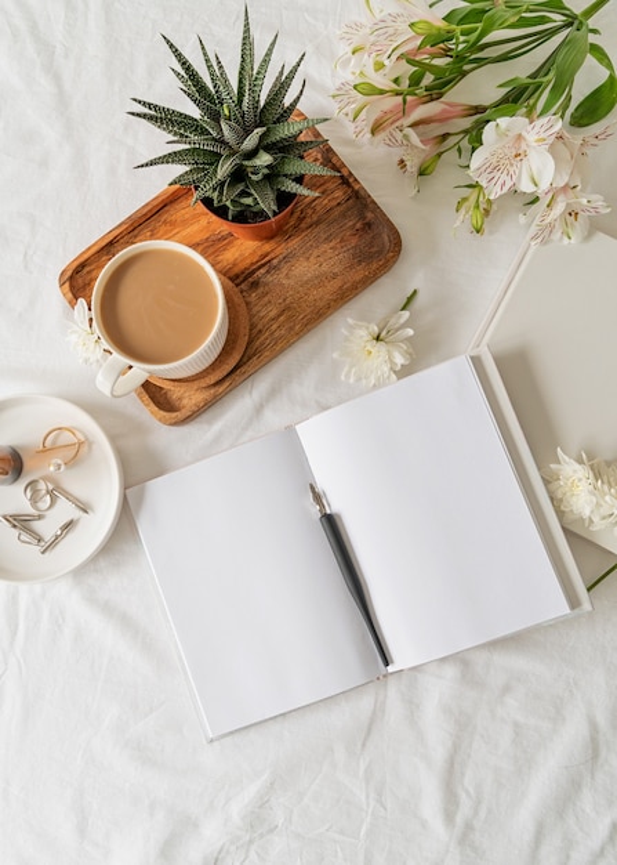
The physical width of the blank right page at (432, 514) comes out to 13.6cm.
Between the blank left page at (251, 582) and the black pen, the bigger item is the blank left page.
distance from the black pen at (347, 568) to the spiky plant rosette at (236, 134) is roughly 33.7cm
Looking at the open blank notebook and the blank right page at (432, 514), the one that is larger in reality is the open blank notebook.
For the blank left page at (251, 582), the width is 13.7cm.
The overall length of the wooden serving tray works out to 26.5cm.
